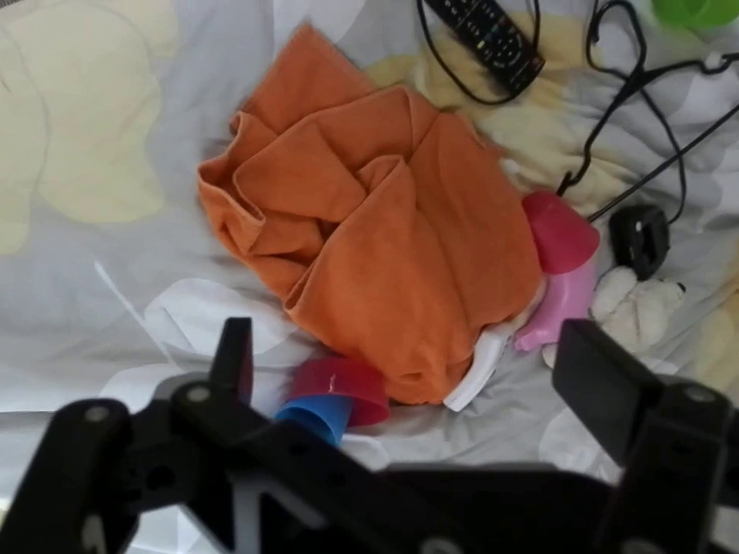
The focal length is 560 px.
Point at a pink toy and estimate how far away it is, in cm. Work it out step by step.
Location: (566, 237)
Edges: (553, 343), (562, 200)
Apparent span = √((562 − 553)² + (343 − 200)²) = 143 px
Physical span ≈ 15.6 cm
Distance from the camera = focal length × physical span / apparent span = 560 × 15.6 / 143 = 61.1 cm
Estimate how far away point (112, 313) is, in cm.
57.6
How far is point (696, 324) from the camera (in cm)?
68.5
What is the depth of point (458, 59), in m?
0.59
